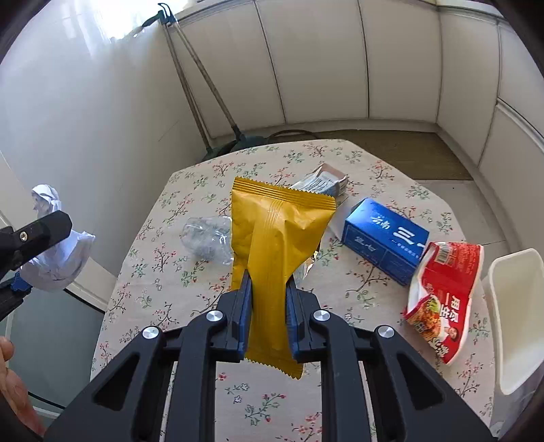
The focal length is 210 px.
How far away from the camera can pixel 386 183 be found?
33.0 cm

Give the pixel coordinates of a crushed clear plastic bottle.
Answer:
[207, 238]

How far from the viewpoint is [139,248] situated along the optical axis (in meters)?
0.357

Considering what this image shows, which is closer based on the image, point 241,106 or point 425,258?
point 425,258

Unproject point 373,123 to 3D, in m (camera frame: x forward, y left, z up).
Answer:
(0.844, -0.515, 0.494)

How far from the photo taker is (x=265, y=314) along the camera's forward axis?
10.5cm

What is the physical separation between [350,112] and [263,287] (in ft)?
3.188

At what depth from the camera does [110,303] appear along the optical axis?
288mm

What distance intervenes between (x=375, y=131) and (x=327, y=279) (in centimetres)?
95.0

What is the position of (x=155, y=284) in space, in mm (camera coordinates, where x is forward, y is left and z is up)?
(295, 182, -95)

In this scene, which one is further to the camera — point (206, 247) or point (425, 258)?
point (206, 247)

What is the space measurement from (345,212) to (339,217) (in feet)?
0.047

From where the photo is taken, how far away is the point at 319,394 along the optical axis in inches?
6.35

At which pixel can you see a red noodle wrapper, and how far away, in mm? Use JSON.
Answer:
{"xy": [441, 296], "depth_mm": 159}

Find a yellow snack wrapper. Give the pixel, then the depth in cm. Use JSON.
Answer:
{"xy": [275, 238], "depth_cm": 11.4}

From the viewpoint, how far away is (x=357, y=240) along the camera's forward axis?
24.3 cm

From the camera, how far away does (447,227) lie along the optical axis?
0.235 metres

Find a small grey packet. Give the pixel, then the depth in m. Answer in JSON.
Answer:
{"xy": [322, 181], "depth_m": 0.307}

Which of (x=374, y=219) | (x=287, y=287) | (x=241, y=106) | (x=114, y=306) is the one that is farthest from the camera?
(x=241, y=106)

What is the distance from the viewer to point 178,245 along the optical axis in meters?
0.335

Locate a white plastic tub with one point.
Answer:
(517,319)

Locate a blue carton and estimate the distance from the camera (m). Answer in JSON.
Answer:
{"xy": [384, 241], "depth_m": 0.213}

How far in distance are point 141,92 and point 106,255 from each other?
53.4cm
